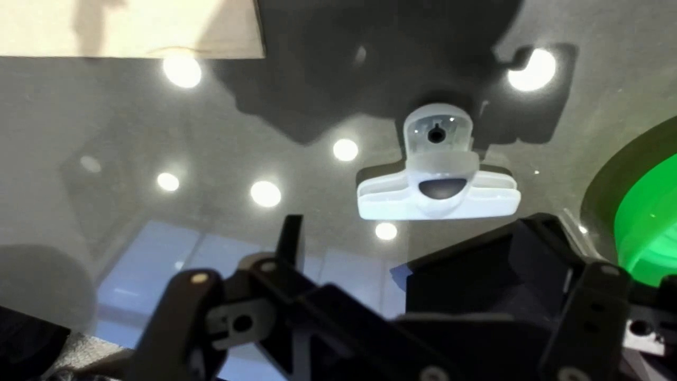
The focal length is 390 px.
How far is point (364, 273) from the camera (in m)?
0.292
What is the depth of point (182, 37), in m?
0.198
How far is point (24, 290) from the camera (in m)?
0.412
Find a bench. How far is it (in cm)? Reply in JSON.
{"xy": [318, 200], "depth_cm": 25.2}
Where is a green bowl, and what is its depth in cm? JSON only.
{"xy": [634, 223], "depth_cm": 18.5}
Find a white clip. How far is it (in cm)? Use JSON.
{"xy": [439, 167], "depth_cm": 17.3}
